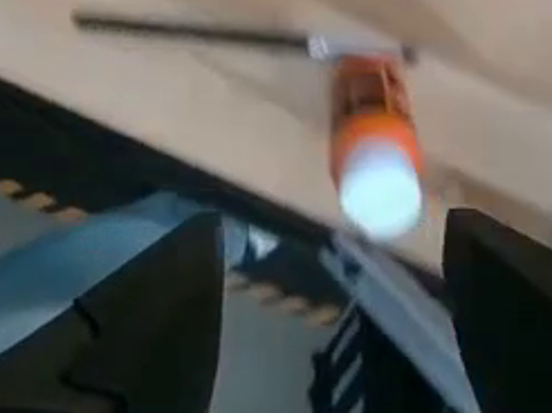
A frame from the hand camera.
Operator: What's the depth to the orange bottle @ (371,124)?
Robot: Approx. 26 centimetres.
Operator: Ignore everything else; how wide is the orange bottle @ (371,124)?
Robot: Approx. 3 centimetres.
